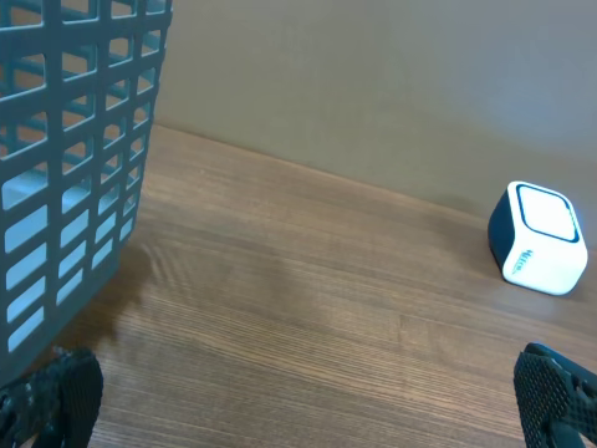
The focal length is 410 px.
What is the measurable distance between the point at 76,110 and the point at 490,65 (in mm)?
499

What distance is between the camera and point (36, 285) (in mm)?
221

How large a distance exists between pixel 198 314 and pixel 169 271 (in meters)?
0.056

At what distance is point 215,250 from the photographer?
1.309ft

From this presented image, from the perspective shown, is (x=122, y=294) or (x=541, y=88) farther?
(x=541, y=88)

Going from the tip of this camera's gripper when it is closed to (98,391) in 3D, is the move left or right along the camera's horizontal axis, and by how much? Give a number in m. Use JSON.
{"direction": "left", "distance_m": 0.048}

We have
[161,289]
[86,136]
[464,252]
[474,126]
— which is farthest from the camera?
[474,126]

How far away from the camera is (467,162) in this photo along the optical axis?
1.914 ft

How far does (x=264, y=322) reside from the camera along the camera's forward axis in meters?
0.333

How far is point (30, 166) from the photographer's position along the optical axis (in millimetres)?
170

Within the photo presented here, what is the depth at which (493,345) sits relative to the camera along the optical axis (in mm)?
373

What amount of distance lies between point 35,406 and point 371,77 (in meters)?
0.549

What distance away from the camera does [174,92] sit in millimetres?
602

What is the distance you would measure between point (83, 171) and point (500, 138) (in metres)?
0.534

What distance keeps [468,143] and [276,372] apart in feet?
1.442

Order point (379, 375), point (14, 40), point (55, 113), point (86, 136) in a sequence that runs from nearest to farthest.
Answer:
point (14, 40) → point (55, 113) → point (86, 136) → point (379, 375)

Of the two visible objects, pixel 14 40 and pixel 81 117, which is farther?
pixel 81 117

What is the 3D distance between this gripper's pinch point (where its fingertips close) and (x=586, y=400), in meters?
0.056

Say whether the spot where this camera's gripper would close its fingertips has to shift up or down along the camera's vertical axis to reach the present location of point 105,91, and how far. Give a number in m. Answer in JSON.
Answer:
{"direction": "up", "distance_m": 0.102}

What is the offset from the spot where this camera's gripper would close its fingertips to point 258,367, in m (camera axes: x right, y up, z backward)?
(-0.031, -0.070, -0.199)

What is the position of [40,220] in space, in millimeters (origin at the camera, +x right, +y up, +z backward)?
(-127, 2, -201)

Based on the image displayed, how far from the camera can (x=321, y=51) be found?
1.776 ft

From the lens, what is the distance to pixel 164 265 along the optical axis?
36.3 cm

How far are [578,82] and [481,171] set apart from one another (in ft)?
0.529

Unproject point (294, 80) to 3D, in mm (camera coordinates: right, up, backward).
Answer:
(-6, 201, -566)

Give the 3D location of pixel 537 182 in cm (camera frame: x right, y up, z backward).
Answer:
(35.4, 6.2, -58.1)

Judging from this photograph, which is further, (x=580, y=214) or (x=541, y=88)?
(x=580, y=214)
